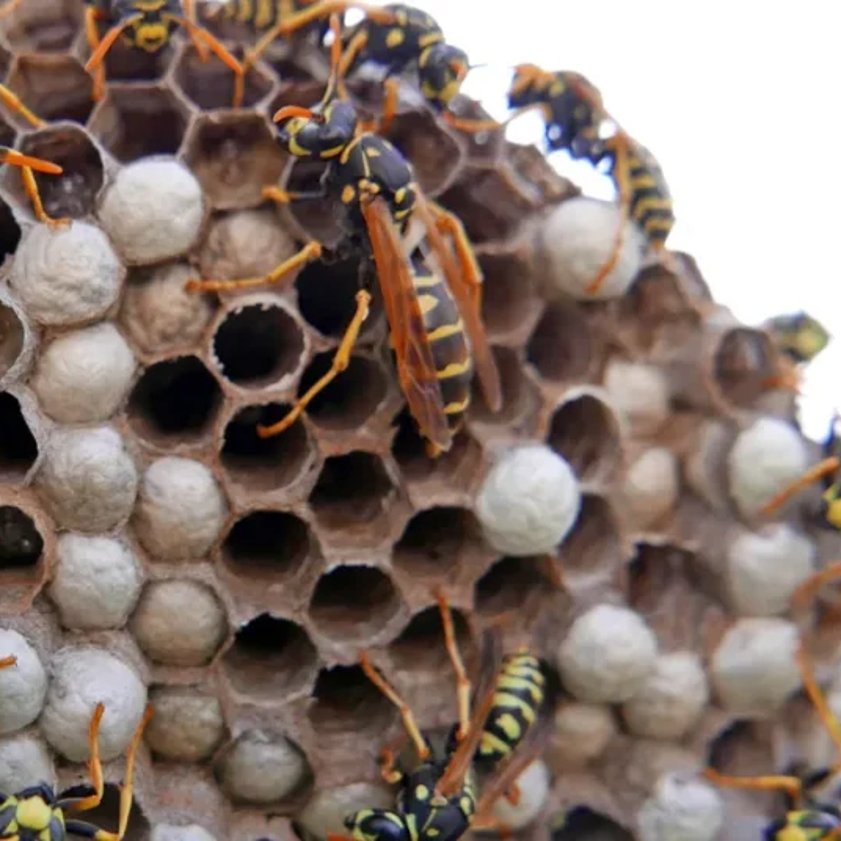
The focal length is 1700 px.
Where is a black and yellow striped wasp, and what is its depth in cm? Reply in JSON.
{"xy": [402, 281], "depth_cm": 7.6}
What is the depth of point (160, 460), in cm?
7.8
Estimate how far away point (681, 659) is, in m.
0.084
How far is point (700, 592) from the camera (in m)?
0.086
